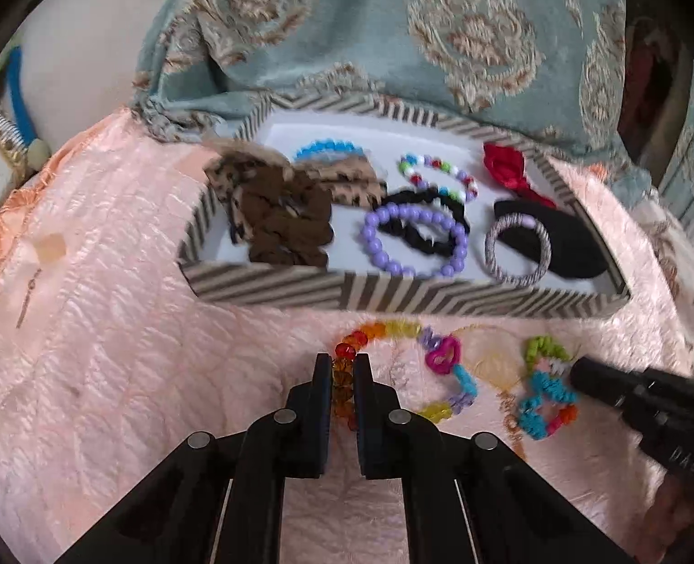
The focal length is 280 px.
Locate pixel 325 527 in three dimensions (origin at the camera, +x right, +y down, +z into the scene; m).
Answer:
(-0.009, 0.098, 0.080)

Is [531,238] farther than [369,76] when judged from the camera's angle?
No

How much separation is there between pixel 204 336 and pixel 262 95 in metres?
0.30

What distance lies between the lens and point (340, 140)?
0.25 metres

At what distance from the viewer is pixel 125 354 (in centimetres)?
10.5

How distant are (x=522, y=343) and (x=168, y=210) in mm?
257

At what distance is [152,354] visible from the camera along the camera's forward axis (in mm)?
111

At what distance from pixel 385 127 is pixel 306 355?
0.25 m

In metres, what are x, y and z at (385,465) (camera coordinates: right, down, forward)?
(0.011, 0.051, 0.065)

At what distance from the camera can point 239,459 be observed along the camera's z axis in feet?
0.19

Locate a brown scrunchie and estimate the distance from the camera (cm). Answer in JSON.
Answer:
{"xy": [285, 222], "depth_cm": 14.4}

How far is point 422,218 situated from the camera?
0.603 feet

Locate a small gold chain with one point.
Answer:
(27, 298)

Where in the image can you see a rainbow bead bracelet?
[401,327]

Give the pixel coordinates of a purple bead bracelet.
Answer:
[413, 239]

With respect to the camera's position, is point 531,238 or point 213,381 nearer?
point 213,381

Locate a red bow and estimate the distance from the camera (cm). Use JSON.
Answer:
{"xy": [507, 166], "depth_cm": 23.3}

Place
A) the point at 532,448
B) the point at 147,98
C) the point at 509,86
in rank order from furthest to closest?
the point at 509,86
the point at 147,98
the point at 532,448

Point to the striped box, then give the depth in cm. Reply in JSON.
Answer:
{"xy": [344, 294], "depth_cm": 12.9}

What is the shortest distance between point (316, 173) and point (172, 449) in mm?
175

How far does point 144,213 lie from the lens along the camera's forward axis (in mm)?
158

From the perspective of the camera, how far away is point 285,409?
0.08 metres

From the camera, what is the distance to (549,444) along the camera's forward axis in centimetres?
10.7
